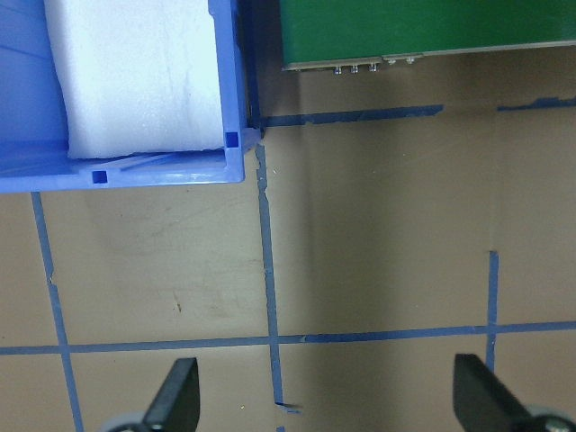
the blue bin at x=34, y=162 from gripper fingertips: 32.0 centimeters
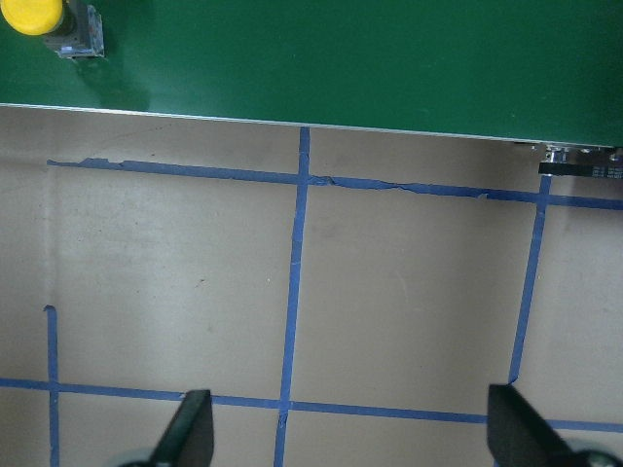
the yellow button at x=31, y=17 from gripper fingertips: 31.8 centimeters
